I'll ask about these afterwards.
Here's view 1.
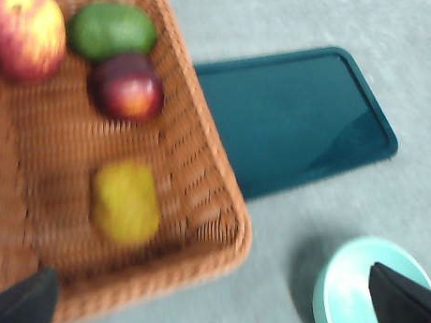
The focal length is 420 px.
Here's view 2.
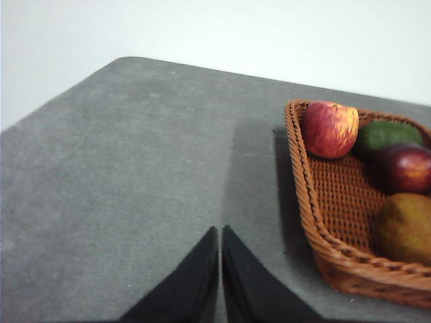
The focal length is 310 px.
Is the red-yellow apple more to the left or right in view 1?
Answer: left
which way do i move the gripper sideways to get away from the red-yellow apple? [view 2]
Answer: left
